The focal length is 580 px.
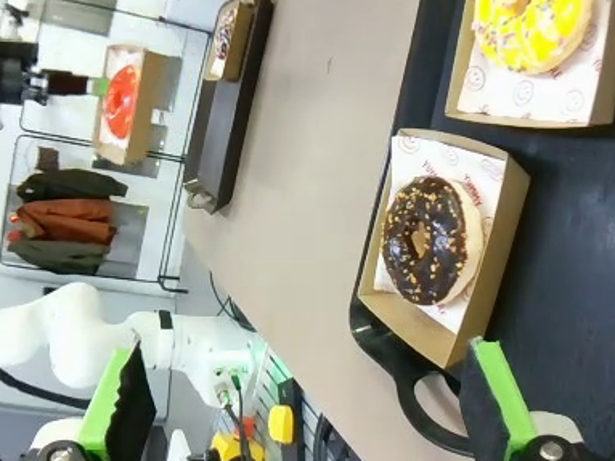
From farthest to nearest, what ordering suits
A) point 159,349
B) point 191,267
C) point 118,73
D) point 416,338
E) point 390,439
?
point 191,267 → point 159,349 → point 118,73 → point 390,439 → point 416,338

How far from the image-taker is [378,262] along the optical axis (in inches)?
18.56

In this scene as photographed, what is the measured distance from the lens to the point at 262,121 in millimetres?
866

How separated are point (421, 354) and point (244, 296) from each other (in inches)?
18.12

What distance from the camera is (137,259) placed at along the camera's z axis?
176.84 inches

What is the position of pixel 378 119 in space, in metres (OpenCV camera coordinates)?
(0.069, -0.107, 0.557)

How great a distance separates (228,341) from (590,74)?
0.920 metres

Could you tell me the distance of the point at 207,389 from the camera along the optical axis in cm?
111.2

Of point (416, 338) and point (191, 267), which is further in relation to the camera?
point (191, 267)

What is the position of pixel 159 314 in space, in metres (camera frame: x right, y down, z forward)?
(-0.290, 0.167, 1.119)

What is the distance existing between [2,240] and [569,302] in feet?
14.454

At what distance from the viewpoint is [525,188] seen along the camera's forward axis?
1.181ft

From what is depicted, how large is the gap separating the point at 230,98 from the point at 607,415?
34.07 inches

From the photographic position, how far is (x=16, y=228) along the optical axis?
383.0 centimetres

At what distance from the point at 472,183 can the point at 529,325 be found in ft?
0.328

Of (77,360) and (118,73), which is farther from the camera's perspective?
(77,360)

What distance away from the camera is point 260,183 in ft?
2.722

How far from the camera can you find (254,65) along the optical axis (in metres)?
0.908

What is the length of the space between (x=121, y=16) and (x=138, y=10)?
5.94 inches

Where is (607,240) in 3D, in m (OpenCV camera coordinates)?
(0.170, 0.007, 0.301)

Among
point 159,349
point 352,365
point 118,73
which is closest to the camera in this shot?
point 352,365

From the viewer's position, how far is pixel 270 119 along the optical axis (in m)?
0.829
